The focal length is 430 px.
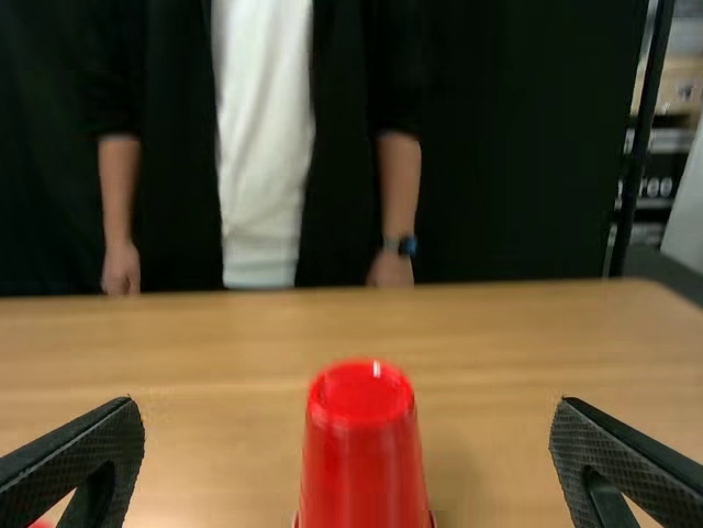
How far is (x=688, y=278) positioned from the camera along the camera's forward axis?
5.126 ft

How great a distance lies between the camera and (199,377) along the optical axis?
1.502 ft

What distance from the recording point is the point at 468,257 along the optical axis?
2.794 feet

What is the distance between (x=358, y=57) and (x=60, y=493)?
2.099 ft

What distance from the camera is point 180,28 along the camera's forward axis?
0.576 meters

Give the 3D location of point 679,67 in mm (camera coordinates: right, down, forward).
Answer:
(1582, -937, 1994)

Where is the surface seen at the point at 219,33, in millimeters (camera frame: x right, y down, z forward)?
(-170, -315, 573)

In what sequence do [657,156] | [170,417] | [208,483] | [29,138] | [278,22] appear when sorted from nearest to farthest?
[208,483] → [170,417] → [278,22] → [29,138] → [657,156]

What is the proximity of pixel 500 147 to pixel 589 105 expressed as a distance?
0.176 metres

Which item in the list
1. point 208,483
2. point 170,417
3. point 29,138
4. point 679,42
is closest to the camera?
point 208,483

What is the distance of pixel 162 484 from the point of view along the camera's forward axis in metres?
0.330

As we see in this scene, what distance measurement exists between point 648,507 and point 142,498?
35.0 centimetres

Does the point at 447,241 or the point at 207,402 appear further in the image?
the point at 447,241

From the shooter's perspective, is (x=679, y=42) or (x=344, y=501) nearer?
(x=344, y=501)

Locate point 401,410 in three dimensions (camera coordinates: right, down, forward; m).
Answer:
(0.031, 0.080, 0.234)

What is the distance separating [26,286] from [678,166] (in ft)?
8.853

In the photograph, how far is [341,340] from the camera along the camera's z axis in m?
0.517

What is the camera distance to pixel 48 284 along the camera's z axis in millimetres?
761

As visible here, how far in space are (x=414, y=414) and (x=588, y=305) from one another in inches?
17.21

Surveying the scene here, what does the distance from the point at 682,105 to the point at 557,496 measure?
247.1cm

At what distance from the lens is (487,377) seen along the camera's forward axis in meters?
0.438

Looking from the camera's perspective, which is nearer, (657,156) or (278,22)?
(278,22)

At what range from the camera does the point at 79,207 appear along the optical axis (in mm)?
723
